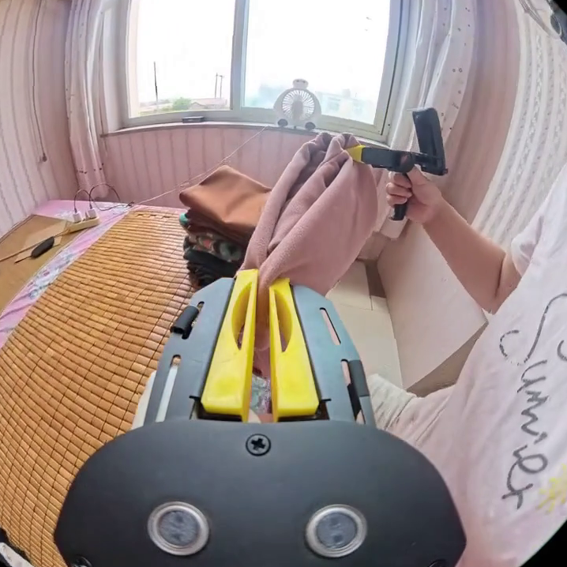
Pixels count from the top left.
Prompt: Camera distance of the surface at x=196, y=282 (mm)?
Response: 684 mm.

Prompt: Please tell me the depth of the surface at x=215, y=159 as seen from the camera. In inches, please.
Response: 51.3 in.

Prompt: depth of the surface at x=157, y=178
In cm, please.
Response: 142.0 cm.

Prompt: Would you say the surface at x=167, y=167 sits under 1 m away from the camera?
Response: Nope.

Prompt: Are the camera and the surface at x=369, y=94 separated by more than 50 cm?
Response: Yep.

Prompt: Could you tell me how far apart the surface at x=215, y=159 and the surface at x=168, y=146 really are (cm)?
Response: 38.2 cm.

